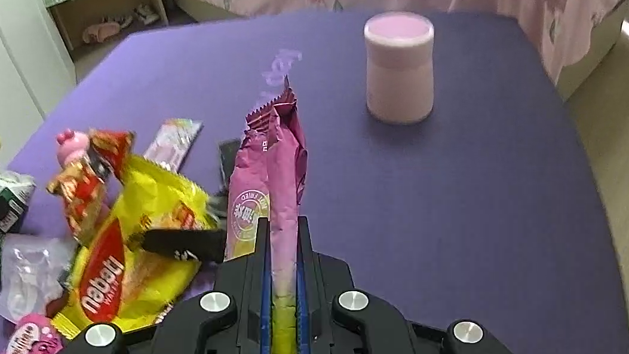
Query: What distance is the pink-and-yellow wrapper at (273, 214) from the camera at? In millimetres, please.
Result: 107mm
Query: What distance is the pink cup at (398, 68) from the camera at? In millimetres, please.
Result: 239mm
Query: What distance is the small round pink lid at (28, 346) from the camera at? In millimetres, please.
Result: 152mm
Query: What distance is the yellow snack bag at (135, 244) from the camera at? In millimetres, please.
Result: 199mm
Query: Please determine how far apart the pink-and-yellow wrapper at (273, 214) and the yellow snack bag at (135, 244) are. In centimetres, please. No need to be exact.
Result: 13cm
